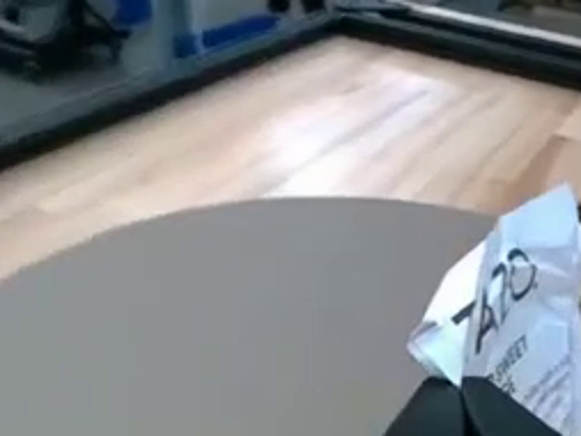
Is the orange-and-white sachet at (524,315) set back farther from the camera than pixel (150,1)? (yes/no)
No.

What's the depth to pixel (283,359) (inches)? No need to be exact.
12 inches.

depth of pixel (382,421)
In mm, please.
273 millimetres.

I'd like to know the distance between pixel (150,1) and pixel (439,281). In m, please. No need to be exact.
3.40 metres.

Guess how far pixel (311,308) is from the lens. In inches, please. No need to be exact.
13 inches.

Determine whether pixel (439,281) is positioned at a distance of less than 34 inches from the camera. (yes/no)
Yes.

